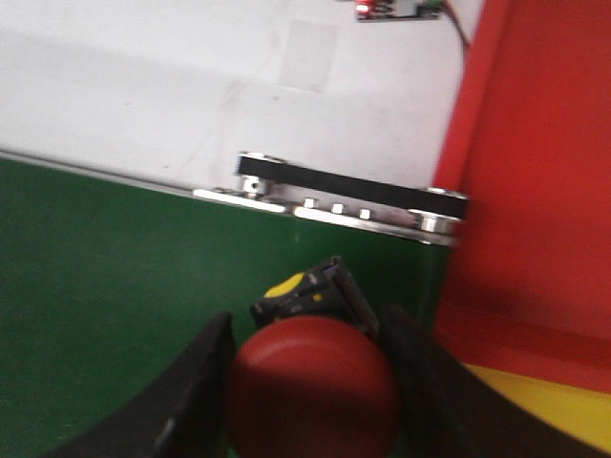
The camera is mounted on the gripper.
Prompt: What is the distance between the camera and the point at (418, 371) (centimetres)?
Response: 8.4 centimetres

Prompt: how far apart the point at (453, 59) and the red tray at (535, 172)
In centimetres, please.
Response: 8.2 centimetres

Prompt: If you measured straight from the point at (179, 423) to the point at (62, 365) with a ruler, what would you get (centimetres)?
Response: 19.0 centimetres

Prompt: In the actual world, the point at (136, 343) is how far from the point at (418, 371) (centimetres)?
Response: 17.7 centimetres

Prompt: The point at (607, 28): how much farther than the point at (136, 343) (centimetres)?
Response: 4.6 centimetres

